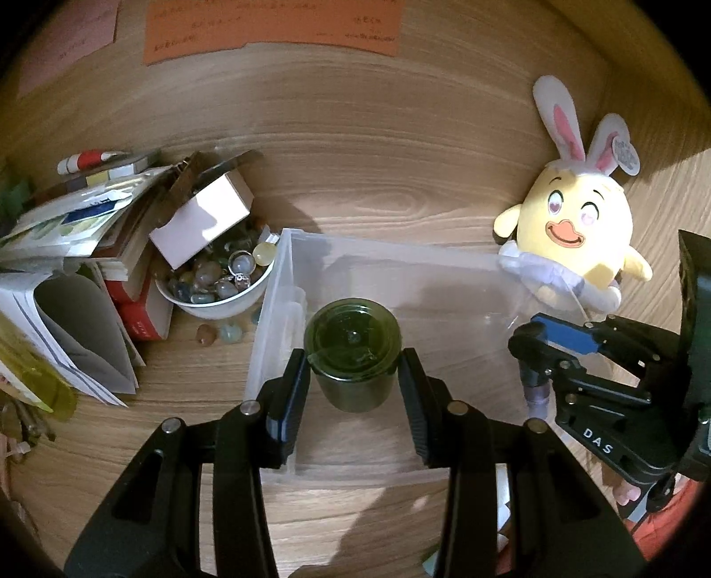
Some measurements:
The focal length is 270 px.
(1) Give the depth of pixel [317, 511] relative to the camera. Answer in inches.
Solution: 5.1 inches
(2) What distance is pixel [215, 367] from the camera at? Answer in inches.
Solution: 7.4 inches
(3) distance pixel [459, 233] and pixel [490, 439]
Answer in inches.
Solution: 12.2 inches
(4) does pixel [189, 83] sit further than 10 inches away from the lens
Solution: Nope
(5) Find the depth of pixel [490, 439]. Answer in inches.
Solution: 2.4 inches
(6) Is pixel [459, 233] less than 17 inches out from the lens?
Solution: Yep
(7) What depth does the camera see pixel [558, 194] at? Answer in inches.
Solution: 8.9 inches
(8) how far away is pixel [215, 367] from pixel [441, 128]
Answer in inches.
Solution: 11.6 inches
